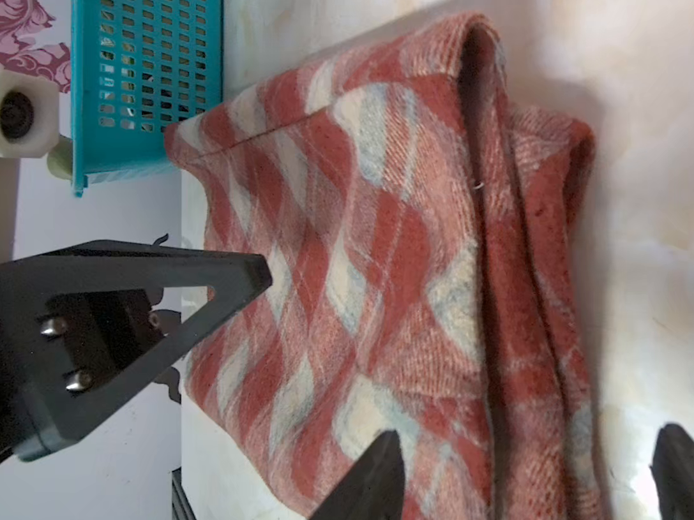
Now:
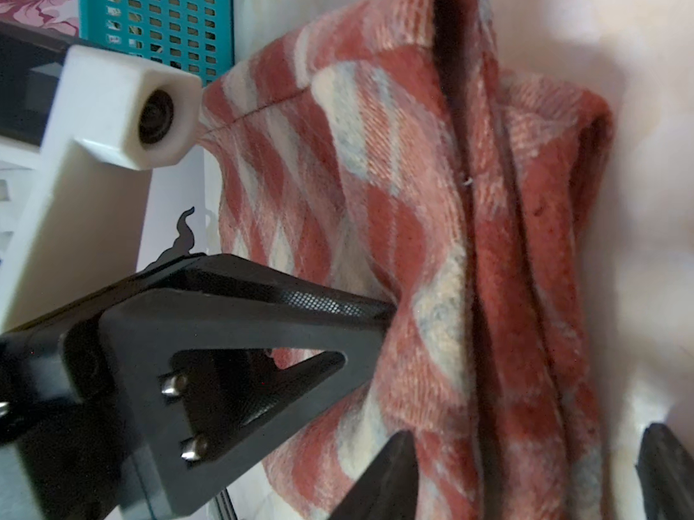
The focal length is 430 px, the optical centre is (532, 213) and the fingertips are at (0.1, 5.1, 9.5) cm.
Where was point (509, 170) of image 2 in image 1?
[515, 180]
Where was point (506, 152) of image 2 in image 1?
[512, 166]
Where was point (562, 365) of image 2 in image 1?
[558, 337]
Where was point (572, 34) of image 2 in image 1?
[561, 75]
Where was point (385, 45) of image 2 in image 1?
[420, 72]
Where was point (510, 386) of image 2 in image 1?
[517, 355]
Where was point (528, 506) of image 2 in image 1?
[533, 453]
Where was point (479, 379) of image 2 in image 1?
[489, 351]
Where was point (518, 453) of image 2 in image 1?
[523, 412]
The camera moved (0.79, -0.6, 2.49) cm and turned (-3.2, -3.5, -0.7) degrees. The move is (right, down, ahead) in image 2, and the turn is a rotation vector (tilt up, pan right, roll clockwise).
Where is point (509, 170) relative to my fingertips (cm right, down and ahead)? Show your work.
Same point in image 1: (515, 180)
Lens distortion: small
With the camera's turn undone = (515, 180) rotated by (3.2, 3.5, 0.7) degrees = (542, 156)
Parallax in x = 542 - 509 = 33 px
Pixels from centre = 542 - 532 = 10 px
Depth = (focal length * move right - pixels from centre * move ahead) / parallax = (430 * 0.79 - 10 * 2.49) / 33 = (339.7 - 24.9) / 33 = 314.8 / 33 = 9.5 cm
Right of the camera = (x - centre x) * depth / focal length = (509 - 532) * 9.5 / 430 = -0.5 cm
Down from the camera = (y - centre y) * depth / focal length = (170 - 213) * 9.5 / 430 = -0.9 cm
Offset = (right, down, depth) - fingertips = (-0.5, -0.9, 9.5) - (0.1, 5.1, 9.5) = (-0.6, -6.0, 0.0) cm
Would the fingertips close on that exact spot? no
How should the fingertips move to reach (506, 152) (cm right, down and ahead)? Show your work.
Same point in image 1: (512, 166)
Lens distortion: small
With the camera's turn undone = (512, 166) rotated by (3.2, 3.5, 0.7) degrees = (539, 141)
Parallax in x = 539 - 506 = 33 px
Pixels from centre = 539 - 532 = 7 px
Depth = (focal length * move right - pixels from centre * move ahead) / parallax = (430 * 0.79 - 7 * 2.49) / 33 = (339.7 - 17.43) / 33 = 322.27 / 33 = 9.8 cm
Right of the camera = (x - centre x) * depth / focal length = (506 - 532) * 9.8 / 430 = -0.6 cm
Down from the camera = (y - centre y) * depth / focal length = (152 - 213) * 9.8 / 430 = -1.4 cm
Offset = (right, down, depth) - fingertips = (-0.6, -1.4, 9.8) - (0.1, 5.1, 9.5) = (-0.7, -6.5, 0.3) cm
Would the fingertips close on that exact spot? no
